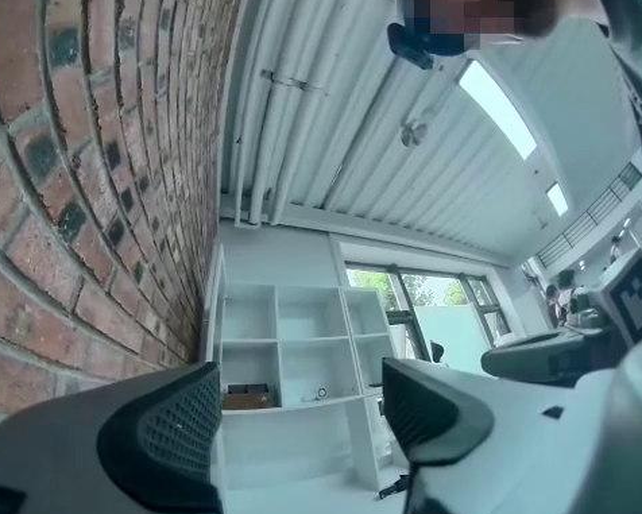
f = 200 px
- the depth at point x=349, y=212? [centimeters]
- 213.7 centimeters
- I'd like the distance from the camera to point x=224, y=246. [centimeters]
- 150.9 centimeters
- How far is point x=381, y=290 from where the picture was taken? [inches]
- 94.6 inches
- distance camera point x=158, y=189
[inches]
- 14.2 inches
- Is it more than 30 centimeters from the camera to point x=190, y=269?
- yes
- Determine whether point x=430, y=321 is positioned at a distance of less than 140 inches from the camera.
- yes
